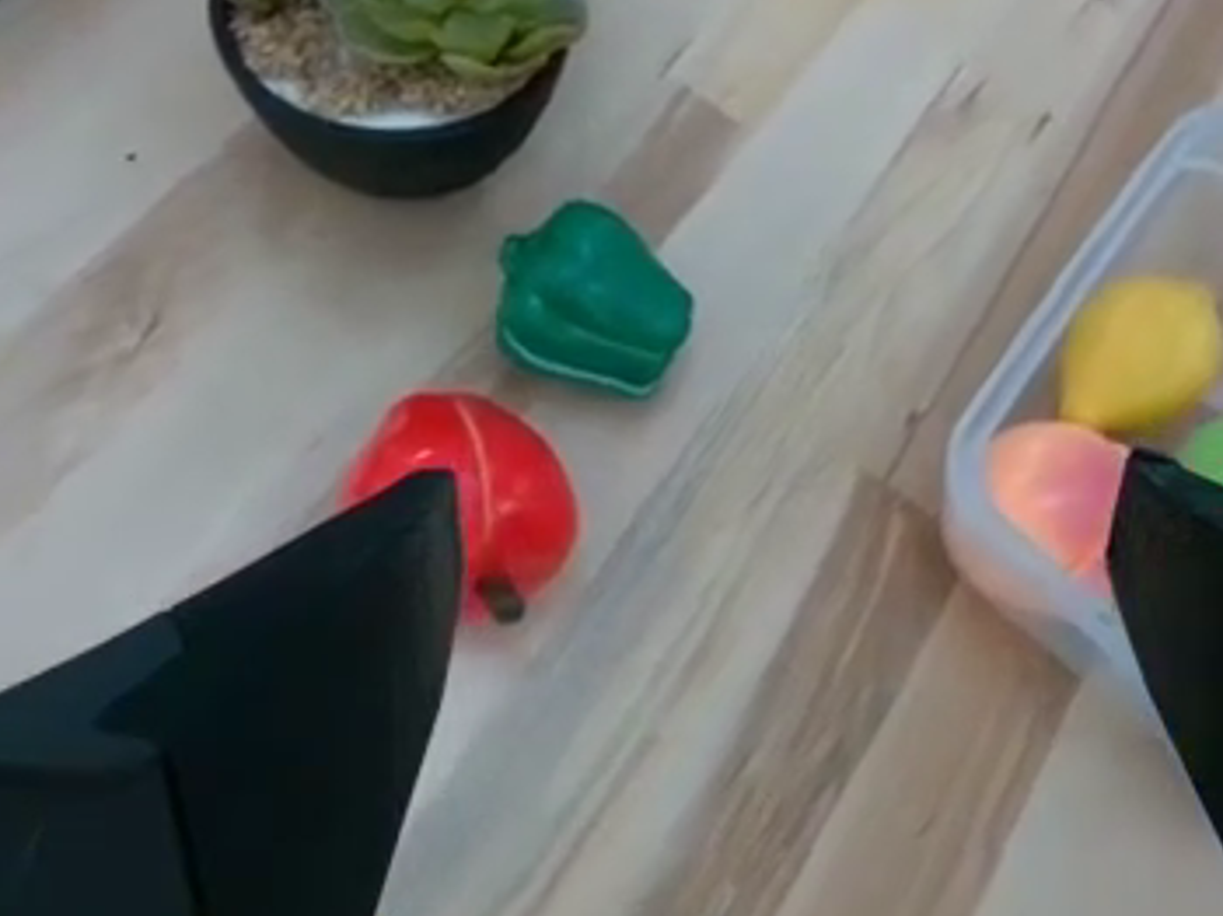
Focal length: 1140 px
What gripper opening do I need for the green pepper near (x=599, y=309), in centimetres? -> Approx. 5.3 centimetres
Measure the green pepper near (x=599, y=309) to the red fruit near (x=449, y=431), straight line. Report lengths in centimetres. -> Approx. 5.5 centimetres
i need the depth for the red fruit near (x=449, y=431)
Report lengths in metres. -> Approx. 0.281 metres
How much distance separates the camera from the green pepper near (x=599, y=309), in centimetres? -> Approx. 31.1 centimetres
